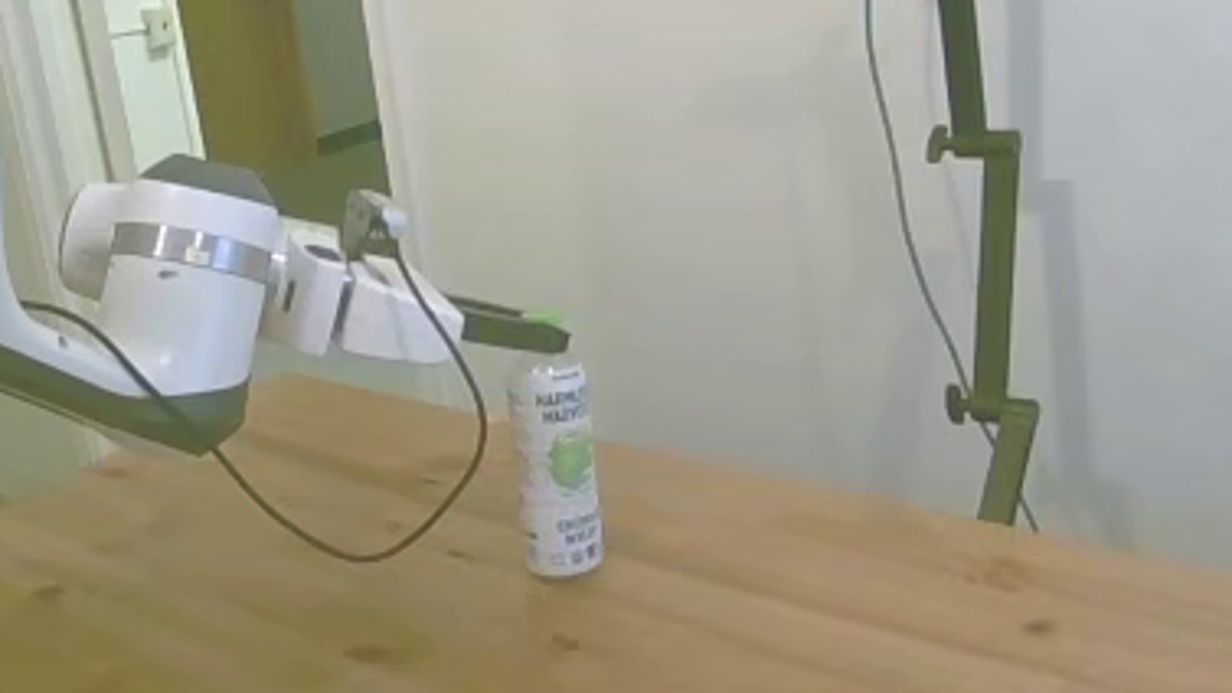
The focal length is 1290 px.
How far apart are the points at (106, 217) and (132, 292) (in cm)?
7.3
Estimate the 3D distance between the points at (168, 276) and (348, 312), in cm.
12.7
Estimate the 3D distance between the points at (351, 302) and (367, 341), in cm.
2.7
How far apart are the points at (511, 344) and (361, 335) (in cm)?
13.9
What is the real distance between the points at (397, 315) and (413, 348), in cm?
2.4
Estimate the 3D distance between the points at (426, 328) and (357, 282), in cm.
5.3
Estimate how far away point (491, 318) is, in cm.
90.7
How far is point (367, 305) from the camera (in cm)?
81.9
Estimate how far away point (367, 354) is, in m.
0.821
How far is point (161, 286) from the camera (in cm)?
74.5
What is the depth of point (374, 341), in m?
0.820
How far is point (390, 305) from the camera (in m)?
0.818
